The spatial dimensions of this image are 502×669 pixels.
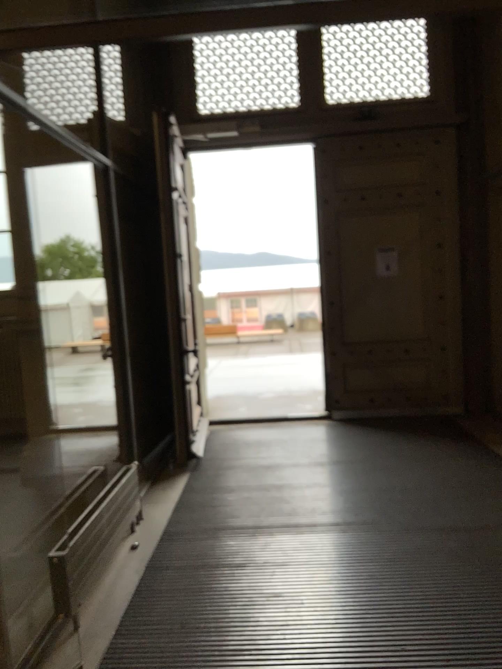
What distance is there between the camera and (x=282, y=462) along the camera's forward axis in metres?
4.51

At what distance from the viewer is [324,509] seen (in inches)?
141

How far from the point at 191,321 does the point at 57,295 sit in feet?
3.56

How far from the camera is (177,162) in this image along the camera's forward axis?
4453mm

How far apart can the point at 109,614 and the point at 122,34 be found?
2415mm

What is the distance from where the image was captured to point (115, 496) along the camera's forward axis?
308 cm

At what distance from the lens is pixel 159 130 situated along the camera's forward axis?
438cm

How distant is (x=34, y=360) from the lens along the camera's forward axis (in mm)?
4555

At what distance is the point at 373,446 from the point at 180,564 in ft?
7.66

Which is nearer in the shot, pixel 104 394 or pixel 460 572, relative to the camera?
pixel 460 572

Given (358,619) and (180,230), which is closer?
(358,619)

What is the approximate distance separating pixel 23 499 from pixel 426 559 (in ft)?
9.10

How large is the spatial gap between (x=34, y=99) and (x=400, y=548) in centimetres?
408

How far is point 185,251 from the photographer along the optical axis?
14.9 feet

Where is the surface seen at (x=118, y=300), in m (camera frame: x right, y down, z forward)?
(-1.04, -0.25, 4.38)

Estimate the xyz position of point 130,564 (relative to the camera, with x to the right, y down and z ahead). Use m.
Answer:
(-0.66, 1.25, 3.05)

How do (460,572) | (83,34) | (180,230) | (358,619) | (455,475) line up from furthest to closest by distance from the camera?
1. (180,230)
2. (455,475)
3. (460,572)
4. (358,619)
5. (83,34)

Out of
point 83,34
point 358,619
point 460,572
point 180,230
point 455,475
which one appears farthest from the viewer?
point 180,230

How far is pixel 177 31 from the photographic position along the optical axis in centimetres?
184

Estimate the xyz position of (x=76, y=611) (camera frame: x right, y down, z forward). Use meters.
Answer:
(-0.79, 1.25, 2.52)

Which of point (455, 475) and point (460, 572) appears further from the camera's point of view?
point (455, 475)

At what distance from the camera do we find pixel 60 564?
236 cm

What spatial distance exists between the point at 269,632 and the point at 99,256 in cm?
321
